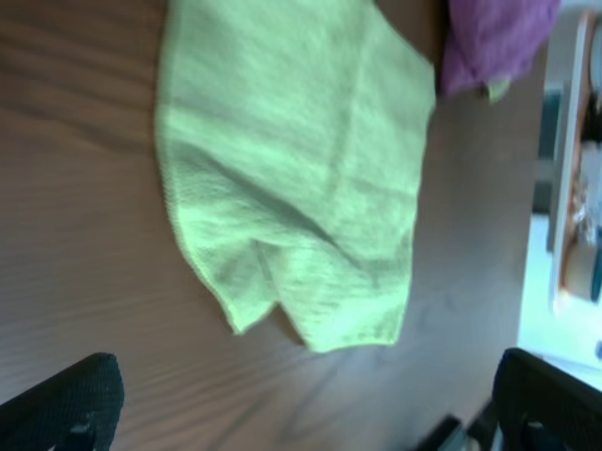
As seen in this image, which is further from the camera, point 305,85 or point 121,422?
point 305,85

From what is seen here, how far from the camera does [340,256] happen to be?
309 mm

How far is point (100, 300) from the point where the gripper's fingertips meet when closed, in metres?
0.150

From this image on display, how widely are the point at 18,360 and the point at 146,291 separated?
6.5cm

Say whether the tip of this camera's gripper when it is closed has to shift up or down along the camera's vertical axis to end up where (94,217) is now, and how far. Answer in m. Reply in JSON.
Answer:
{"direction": "up", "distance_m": 0.038}

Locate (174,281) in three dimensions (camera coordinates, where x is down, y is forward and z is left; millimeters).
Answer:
(32, 237, 73)

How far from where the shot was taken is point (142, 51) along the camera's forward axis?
207 mm

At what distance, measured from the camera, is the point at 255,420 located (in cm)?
30.1

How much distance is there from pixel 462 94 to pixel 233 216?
1.291 feet

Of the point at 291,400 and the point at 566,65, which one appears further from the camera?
the point at 566,65

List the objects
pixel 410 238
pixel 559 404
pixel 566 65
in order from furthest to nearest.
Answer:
pixel 566 65 > pixel 410 238 > pixel 559 404

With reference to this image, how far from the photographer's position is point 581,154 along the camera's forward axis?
1.079 m

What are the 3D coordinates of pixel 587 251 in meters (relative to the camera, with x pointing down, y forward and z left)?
(0.070, 1.097, -0.778)

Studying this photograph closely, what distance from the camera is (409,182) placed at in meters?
0.429

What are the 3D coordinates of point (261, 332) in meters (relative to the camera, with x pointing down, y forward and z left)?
(0.078, 0.295, 0.029)

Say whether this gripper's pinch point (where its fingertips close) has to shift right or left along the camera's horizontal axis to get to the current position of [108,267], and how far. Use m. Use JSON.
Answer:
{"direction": "left", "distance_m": 0.097}

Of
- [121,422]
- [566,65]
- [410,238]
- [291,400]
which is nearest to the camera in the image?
[121,422]

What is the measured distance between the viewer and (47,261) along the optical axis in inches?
7.33

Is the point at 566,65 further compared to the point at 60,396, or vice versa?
the point at 566,65

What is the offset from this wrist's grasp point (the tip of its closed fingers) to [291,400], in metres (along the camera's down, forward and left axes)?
(0.108, 0.235, 0.007)

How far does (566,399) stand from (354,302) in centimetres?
26.4

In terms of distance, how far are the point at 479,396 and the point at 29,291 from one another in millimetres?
760

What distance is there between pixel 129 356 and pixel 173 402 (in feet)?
0.155

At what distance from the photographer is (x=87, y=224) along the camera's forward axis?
197 mm

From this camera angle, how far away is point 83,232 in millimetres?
196

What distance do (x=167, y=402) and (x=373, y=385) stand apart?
249 mm

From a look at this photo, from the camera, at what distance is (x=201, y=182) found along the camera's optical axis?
229mm
